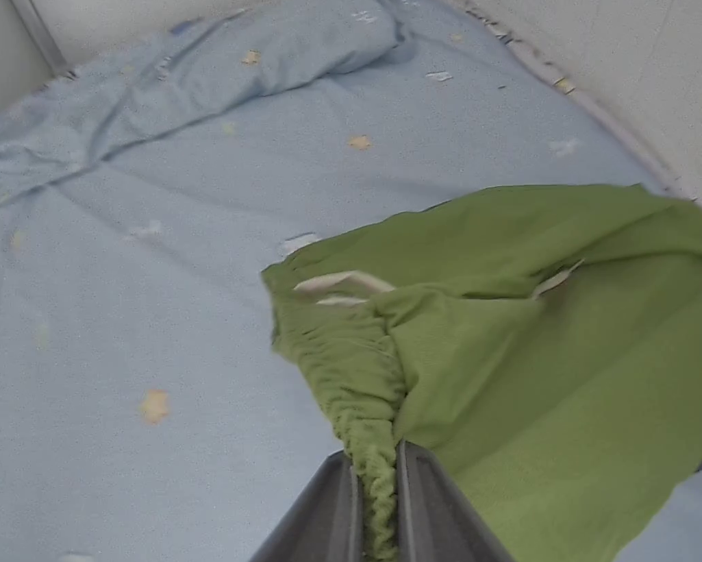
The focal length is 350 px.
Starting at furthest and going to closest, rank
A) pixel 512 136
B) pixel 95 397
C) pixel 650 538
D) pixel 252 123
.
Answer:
pixel 252 123 → pixel 512 136 → pixel 95 397 → pixel 650 538

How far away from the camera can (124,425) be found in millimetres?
324

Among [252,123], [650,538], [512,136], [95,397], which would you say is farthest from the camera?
[252,123]

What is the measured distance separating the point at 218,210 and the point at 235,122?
19.8 centimetres

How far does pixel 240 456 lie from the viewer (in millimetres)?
302

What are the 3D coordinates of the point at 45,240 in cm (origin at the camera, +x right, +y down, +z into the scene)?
(-49.4, -6.0, 46.8)

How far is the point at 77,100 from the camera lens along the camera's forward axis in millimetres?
572

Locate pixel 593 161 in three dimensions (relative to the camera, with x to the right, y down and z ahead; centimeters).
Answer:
(34.9, -17.1, 43.0)

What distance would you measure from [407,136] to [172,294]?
378 mm

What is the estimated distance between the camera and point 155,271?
414 millimetres

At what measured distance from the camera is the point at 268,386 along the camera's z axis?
1.092ft

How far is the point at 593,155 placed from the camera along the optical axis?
43.6cm

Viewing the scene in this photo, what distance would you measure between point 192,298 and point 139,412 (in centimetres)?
13.8

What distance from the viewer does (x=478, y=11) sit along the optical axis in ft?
2.243

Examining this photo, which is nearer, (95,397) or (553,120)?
(95,397)

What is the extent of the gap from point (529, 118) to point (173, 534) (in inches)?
27.32

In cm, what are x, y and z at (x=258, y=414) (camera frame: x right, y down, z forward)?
(-8.8, 12.6, 32.0)

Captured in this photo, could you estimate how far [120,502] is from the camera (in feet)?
0.936

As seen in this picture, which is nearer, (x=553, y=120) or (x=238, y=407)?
(x=238, y=407)

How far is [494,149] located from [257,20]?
1.733ft

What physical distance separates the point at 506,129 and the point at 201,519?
2.002ft

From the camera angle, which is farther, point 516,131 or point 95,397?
point 516,131

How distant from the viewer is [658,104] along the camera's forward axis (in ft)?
1.265
